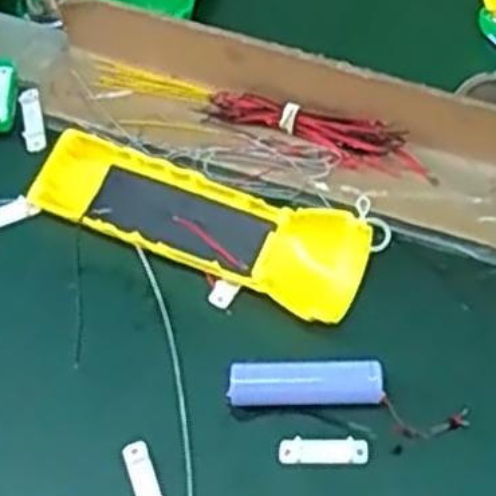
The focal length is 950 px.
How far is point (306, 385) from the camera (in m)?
0.405
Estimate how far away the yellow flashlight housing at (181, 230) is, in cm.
44.9
